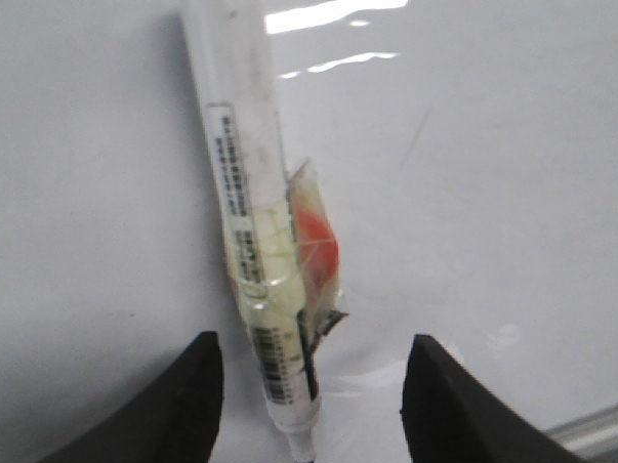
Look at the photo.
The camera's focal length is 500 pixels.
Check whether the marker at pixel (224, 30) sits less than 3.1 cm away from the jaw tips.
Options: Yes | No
No
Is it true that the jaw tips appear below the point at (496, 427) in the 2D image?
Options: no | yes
no
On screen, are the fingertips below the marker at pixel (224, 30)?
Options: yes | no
yes
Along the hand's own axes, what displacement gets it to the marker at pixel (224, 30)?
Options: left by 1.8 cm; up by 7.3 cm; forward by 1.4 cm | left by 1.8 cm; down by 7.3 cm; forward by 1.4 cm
left by 1.8 cm; up by 7.3 cm; forward by 1.4 cm
